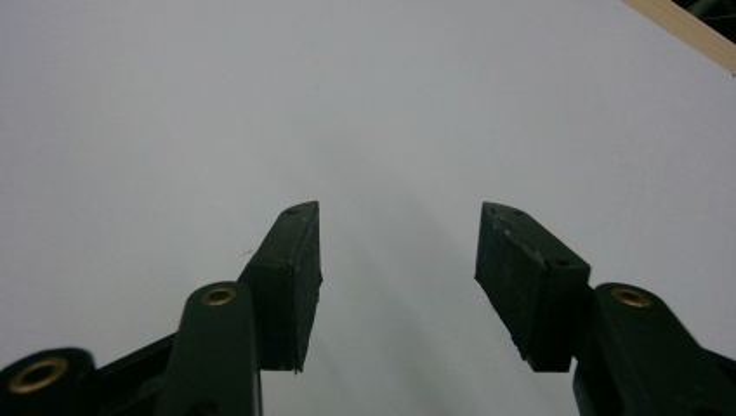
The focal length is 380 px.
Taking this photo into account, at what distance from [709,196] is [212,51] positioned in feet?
1.10

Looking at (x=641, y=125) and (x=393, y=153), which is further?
(x=641, y=125)

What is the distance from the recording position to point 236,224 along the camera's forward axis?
19.8cm

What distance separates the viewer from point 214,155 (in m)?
0.21

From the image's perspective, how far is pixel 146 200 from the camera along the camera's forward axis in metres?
0.20

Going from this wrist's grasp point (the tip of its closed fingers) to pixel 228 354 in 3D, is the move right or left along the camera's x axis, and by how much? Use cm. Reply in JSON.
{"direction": "left", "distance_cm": 3.0}

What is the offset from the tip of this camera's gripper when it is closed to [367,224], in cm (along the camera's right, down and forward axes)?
(-0.9, 0.3, 9.3)

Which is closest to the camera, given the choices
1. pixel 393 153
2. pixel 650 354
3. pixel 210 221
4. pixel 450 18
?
pixel 650 354

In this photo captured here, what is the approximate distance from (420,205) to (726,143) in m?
0.23

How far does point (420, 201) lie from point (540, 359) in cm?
14.3

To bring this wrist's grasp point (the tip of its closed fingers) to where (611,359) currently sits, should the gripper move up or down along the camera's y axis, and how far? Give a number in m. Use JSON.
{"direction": "down", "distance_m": 0.017}

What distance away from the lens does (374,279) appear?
192mm

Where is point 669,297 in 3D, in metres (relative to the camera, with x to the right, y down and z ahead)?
(0.166, 0.049, 0.206)

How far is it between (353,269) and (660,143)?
231 millimetres

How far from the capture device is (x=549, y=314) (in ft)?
0.24

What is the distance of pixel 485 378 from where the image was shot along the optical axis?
177 millimetres

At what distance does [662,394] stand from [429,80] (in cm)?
23.8

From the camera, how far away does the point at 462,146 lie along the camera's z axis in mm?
237

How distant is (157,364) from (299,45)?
23.9 cm

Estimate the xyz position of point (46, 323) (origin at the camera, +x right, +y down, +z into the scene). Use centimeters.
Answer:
(-14.4, 5.2, 16.8)

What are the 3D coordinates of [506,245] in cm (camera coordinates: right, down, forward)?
(3.2, 0.9, 8.7)

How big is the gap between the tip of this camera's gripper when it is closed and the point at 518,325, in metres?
0.04

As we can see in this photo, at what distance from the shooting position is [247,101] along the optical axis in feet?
0.77

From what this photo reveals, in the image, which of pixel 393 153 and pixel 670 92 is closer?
pixel 393 153

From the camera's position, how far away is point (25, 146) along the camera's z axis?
205mm

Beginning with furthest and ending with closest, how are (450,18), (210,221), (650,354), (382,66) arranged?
(450,18) → (382,66) → (210,221) → (650,354)

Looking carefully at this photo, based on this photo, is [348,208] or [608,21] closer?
[348,208]
